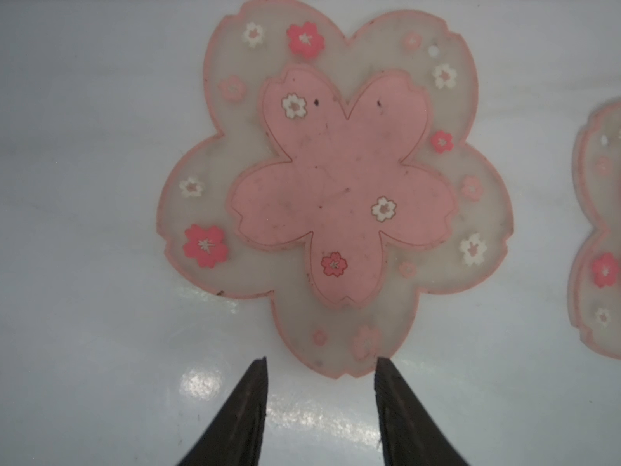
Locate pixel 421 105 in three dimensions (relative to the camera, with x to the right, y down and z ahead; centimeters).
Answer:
(5.0, -5.4, 11.4)

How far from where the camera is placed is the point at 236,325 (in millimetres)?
115

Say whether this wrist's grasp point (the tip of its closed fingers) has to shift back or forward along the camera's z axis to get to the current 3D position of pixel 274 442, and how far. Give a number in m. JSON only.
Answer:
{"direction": "forward", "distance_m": 0.021}

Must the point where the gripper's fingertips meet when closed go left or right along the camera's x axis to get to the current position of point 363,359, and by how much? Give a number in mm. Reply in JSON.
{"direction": "right", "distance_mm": 19}

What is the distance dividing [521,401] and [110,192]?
0.205m

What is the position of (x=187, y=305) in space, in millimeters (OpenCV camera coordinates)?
(-52, 29, 114)

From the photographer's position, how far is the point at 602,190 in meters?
0.119

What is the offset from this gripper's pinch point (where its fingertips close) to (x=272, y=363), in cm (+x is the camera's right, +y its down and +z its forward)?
(-2.1, 0.5, 2.0)

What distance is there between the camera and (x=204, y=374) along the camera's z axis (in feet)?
0.378

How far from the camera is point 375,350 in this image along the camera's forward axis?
11.8 centimetres

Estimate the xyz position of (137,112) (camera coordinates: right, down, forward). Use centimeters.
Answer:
(-7.0, -4.6, 10.9)

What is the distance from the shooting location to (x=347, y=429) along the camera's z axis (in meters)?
0.119

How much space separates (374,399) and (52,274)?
144 mm

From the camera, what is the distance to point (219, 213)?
0.369 ft

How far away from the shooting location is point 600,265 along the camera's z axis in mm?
121

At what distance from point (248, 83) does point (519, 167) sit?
12.8cm

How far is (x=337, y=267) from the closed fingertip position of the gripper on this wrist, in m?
0.040

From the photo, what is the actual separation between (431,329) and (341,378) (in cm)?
4.6

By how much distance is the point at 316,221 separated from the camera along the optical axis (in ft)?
0.375

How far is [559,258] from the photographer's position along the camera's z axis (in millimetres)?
120

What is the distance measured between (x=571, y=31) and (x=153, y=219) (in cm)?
20.7

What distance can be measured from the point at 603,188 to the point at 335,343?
0.482 feet
